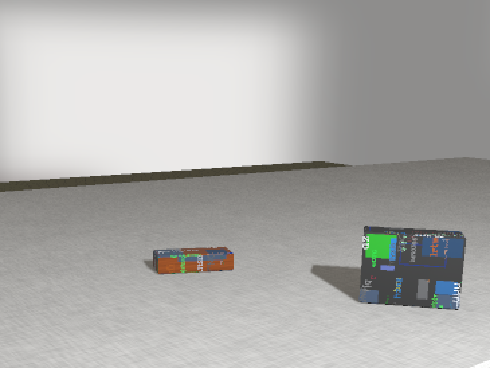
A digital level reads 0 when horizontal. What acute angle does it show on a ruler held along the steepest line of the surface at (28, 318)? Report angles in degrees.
0°
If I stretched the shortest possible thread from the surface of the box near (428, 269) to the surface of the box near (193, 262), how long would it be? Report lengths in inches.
3.5 inches
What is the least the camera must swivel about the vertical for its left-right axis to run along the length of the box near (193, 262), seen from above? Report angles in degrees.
18°
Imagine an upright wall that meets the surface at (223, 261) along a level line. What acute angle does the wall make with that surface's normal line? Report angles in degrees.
88°
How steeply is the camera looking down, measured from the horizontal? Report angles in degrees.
8°
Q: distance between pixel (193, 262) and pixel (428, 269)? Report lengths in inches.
5.9 inches
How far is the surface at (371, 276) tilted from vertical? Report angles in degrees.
0°
